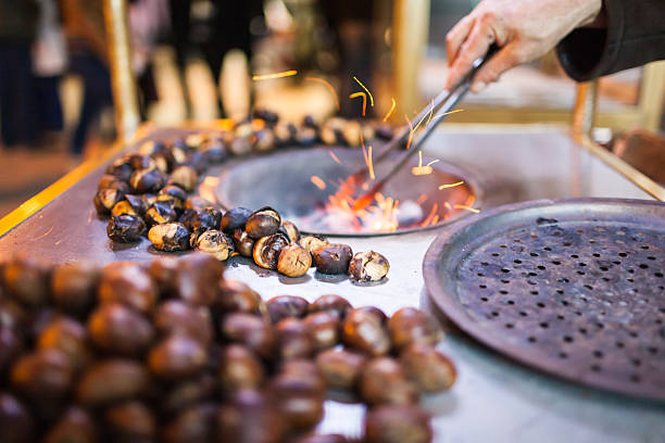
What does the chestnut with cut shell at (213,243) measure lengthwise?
3.2 centimeters
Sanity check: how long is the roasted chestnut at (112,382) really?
3.8 centimeters
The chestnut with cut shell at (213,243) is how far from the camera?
58.3 centimeters
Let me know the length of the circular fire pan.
26.6 centimeters
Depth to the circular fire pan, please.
84.4 centimeters
